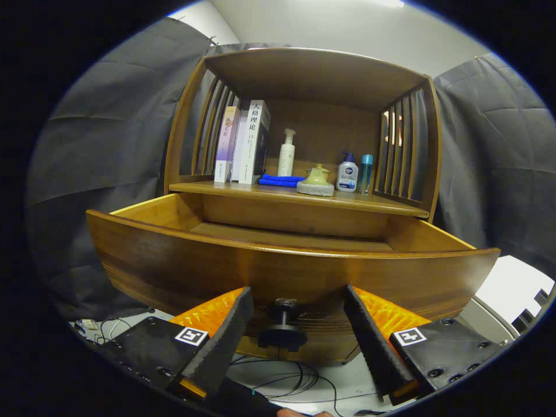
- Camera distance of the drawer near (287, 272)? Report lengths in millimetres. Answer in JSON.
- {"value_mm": 126}
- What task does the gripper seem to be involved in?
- It seems to be opening or closing a piece of wooden furniture's drawer.
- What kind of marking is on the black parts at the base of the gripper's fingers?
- There are square black-and-white markers on them.
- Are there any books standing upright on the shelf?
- Yes, there are books standing upright on the left side of the shelf.
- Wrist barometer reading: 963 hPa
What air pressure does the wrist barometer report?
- 963 hPa
